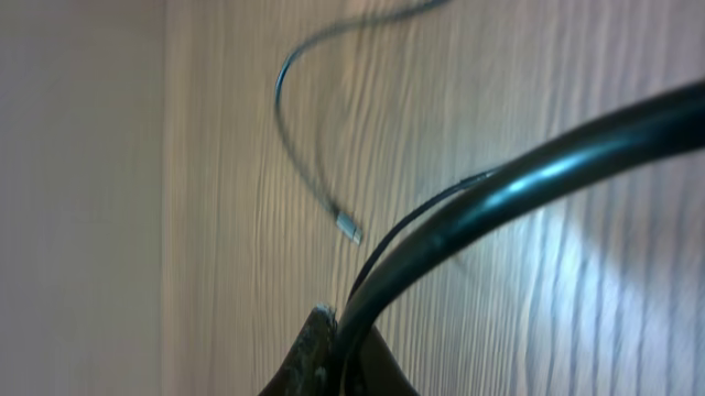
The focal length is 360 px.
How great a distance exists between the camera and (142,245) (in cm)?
55.1

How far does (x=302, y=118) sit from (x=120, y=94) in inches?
12.97

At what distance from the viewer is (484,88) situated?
23.5cm

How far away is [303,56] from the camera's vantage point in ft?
1.130

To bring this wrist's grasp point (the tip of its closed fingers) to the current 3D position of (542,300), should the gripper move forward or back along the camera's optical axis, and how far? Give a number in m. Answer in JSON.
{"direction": "forward", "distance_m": 0.122}

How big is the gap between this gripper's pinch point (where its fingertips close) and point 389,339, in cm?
21.4

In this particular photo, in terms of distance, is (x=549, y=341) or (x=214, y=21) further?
(x=214, y=21)

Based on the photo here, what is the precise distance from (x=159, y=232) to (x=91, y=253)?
93 mm

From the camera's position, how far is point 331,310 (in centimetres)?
33.0

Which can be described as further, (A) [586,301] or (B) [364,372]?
(A) [586,301]

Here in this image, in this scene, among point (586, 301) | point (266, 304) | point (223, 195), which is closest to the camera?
point (586, 301)

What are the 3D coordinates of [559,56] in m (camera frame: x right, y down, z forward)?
(0.122, -0.081, 0.207)

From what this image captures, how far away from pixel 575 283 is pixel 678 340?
0.049 meters

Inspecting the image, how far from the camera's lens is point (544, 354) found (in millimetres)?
217

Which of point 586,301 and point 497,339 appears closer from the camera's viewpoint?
point 586,301

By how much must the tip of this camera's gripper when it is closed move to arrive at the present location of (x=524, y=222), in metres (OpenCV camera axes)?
(0.109, -0.018, 0.127)

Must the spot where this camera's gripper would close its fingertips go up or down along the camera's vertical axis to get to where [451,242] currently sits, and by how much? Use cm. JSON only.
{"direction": "up", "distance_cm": 2.8}

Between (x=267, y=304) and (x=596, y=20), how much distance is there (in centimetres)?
37.1

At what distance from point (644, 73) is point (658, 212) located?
0.072m

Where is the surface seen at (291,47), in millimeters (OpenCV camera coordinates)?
(-58, -148, 355)

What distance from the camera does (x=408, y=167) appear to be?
0.274 meters

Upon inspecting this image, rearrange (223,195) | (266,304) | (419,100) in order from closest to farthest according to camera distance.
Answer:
(419,100) < (266,304) < (223,195)

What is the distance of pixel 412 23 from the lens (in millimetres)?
267

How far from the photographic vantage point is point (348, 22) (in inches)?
12.07

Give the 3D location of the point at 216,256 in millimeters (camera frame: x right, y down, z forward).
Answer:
(-171, 78, 460)

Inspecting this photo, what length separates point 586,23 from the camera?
19.7 cm

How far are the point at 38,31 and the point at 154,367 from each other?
512 millimetres
